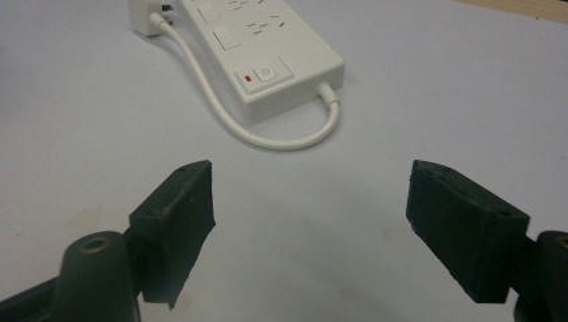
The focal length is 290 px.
Q1. What's farther from the viewpoint: the white power strip seen at <259, 54> or the spot at pixel <310, 211>? Return JSON.
A1. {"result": "white power strip seen at <259, 54>"}

Q2. Give me the depth of the spot at pixel <426, 204>. (Unit: inches) Return JSON.
A2. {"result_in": 3.5}

Q3. Am I right that the spot at pixel <75, 22> is closer to the camera than the spot at pixel <50, 150>, or not? Return JSON.
A3. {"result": false}

Q4. If I drew a straight line from the spot at pixel <310, 211> to the white power strip seen at <259, 54>, how long would it be in inches? Return JSON.
A4. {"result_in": 5.2}

